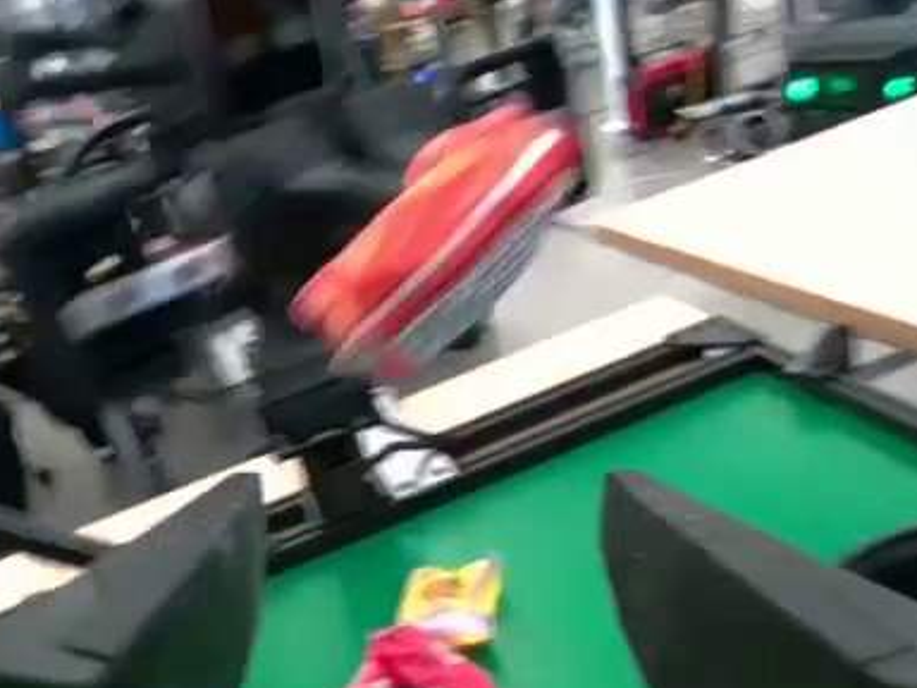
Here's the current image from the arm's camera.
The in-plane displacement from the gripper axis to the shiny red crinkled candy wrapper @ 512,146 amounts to 22 millimetres right and 45 millimetres up.
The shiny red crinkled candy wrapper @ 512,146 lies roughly 91 millimetres from the fingertips.
